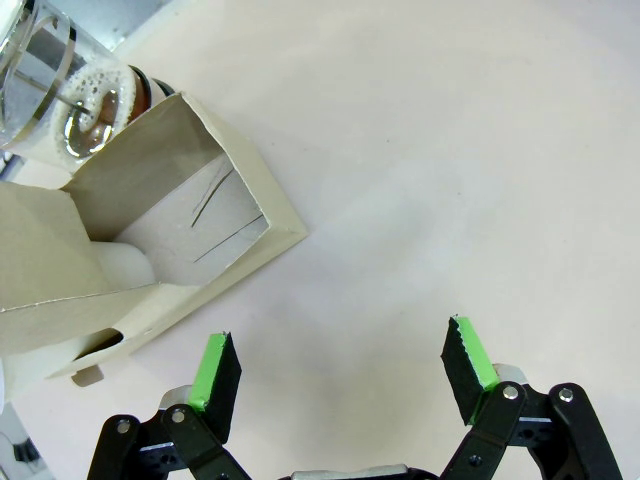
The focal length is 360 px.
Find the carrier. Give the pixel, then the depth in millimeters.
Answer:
(151, 230), 257 millimeters

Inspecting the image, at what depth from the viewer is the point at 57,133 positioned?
0.557 ft

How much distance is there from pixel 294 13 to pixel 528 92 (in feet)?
0.634

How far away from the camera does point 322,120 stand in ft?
0.799

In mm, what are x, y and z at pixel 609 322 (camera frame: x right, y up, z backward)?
(217, -58, -205)

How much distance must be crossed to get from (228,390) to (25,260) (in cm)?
9.5

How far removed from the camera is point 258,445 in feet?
0.777

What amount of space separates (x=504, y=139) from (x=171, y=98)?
214 millimetres

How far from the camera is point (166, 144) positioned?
19.9cm

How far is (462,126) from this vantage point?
23.0cm

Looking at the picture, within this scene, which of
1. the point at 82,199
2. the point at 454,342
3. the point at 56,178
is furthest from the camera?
the point at 56,178

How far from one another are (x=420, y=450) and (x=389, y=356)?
7.6 centimetres

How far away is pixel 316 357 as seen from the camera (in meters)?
0.235

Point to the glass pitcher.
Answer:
[70, 90]

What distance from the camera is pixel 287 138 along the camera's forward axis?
0.246m

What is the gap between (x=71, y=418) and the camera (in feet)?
0.863

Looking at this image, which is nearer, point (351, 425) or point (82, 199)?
point (82, 199)

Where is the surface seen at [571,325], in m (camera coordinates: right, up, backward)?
(0.179, -0.057, -0.211)

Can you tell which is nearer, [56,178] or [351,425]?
[351,425]
